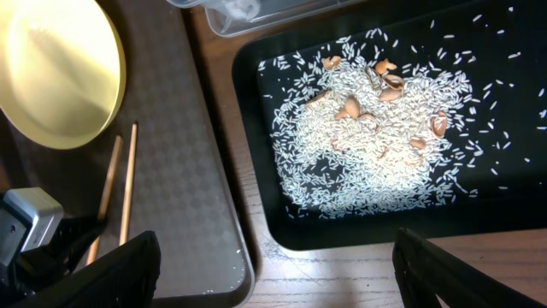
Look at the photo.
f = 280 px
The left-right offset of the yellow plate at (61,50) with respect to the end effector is 24.2 centimetres left.
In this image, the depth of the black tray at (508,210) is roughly 22.9 centimetres.
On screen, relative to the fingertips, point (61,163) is higher.
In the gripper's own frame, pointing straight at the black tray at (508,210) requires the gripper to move down.
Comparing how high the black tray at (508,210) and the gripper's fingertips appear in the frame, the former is higher.
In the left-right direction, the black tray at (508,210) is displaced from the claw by 19.7 centimetres right.
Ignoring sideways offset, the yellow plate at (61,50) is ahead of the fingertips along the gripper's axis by 26.2 centimetres.
